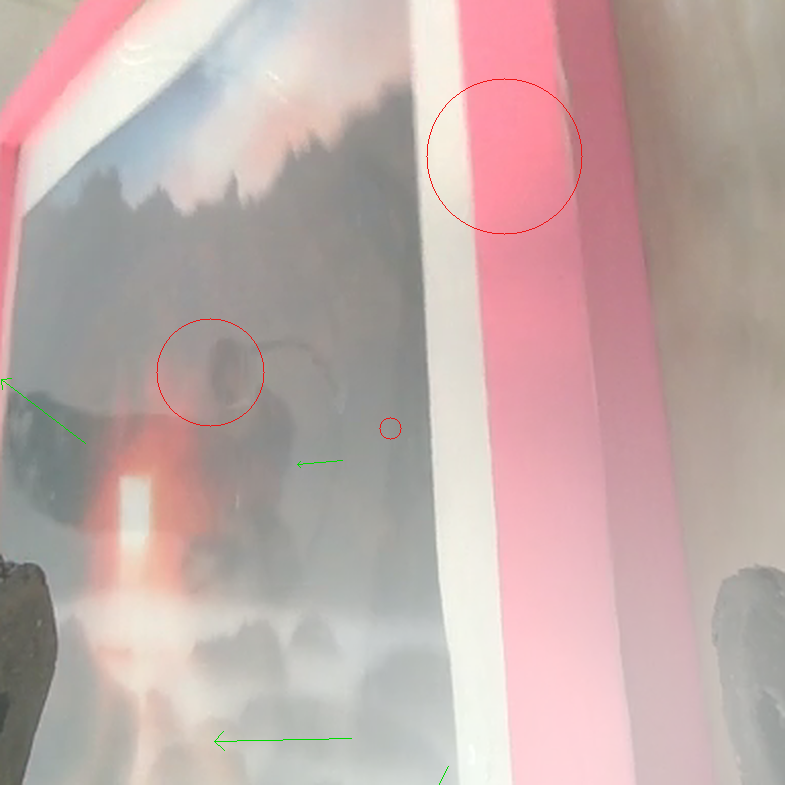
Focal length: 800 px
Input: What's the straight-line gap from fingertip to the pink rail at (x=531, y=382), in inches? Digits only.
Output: 1.8
